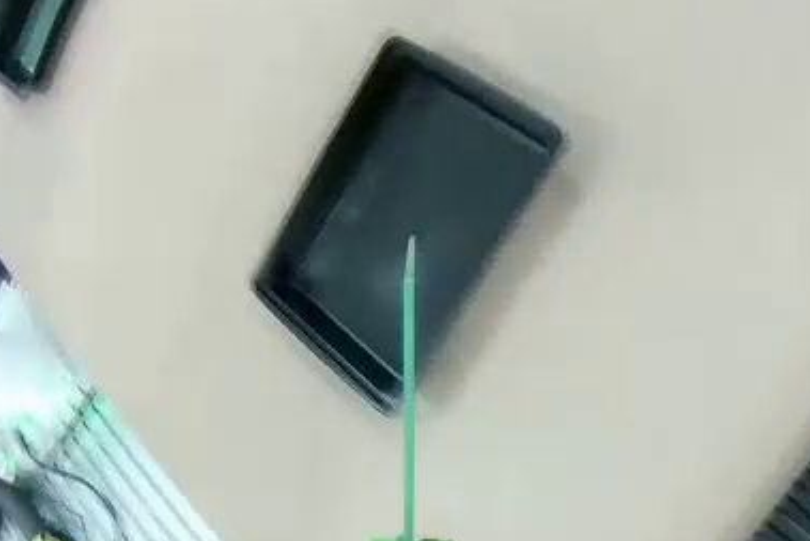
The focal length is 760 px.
[request] how long the tray located at (434, 157) in real life
[reply] about 7.5 inches
[request] Depth to the tray located at (434, 157), please.
[reply] about 17.8 inches
